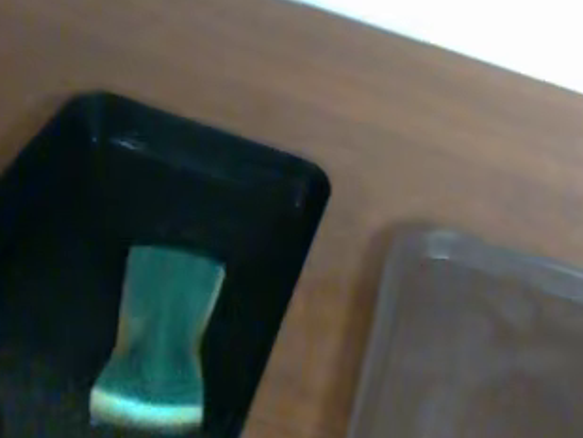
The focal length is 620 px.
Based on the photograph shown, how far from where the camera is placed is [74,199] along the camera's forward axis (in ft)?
1.329

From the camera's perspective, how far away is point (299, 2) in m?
0.599

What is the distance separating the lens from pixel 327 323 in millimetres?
379

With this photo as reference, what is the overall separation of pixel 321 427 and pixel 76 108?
0.254 metres

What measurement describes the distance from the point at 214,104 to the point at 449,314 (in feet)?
0.790

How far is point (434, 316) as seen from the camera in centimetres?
39.2

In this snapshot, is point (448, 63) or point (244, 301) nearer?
point (244, 301)

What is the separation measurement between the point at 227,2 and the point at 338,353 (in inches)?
14.48

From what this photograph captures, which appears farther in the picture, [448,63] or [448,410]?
[448,63]

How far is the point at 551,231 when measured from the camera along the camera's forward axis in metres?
0.457

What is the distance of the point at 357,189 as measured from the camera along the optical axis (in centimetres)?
45.3

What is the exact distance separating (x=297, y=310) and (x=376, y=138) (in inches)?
6.89

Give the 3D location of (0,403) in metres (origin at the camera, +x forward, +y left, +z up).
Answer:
(0.320, 0.147, -0.093)

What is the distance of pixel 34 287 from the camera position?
36.2cm

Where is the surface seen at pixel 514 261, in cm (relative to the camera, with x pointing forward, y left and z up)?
(42.1, -15.3, -2.9)

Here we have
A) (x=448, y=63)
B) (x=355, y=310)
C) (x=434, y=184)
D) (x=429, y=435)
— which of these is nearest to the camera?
(x=429, y=435)

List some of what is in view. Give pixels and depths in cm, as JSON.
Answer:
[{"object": "narrow black tray", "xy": [0, 304], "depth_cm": 35.2}, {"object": "green sponge", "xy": [157, 342], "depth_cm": 32.3}]

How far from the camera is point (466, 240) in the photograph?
1.387 ft
